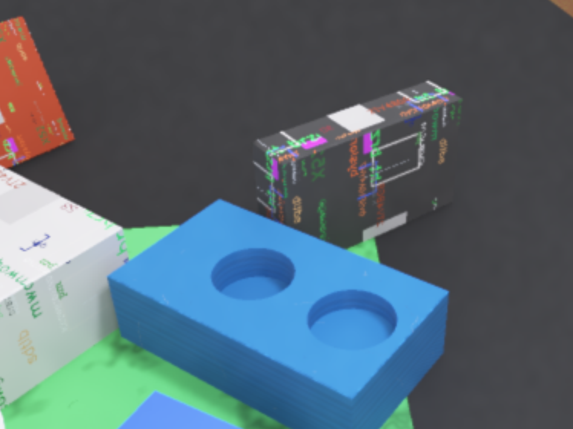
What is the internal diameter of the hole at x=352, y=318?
35 mm
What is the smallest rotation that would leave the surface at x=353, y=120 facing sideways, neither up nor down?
90°
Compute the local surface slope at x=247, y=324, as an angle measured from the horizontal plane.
0°
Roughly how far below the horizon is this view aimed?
34°
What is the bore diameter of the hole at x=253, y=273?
35 mm
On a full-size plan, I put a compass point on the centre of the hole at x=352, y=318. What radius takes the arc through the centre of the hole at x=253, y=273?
50 mm
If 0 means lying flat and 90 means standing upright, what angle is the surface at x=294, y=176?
90°
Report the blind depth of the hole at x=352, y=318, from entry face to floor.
10 mm
